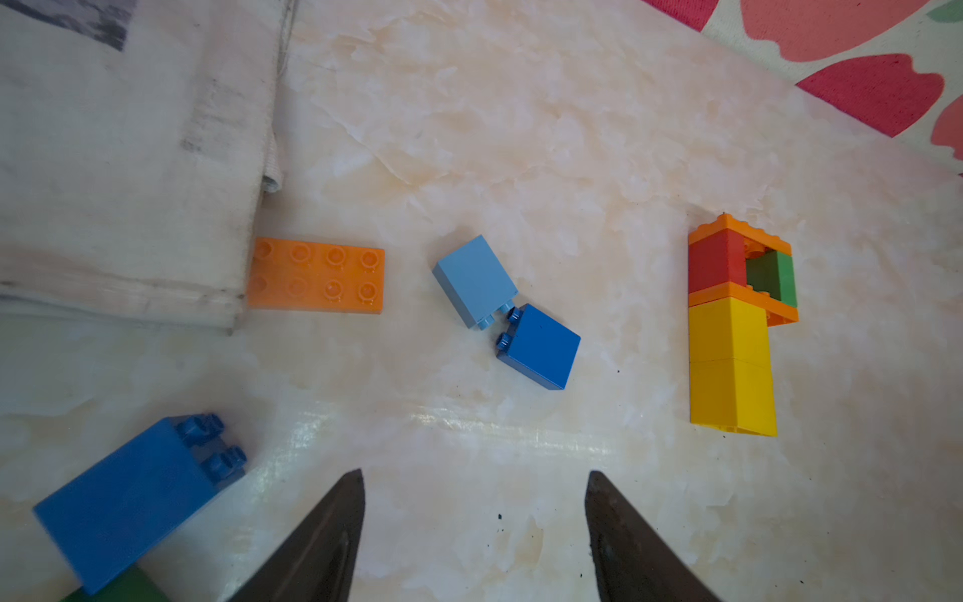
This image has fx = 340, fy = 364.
Viewed through the wrist-mounted camera, the light blue brick located at (474, 278) is displaced vertically from the gripper's boresight by 1.1 centimetres up.
From the fingertips, the distance to the larger blue brick located at (130, 501) comes to 11.9 centimetres.
The light blue brick located at (474, 278) lies ahead of the gripper tips, along the gripper axis, by 10.9 centimetres.
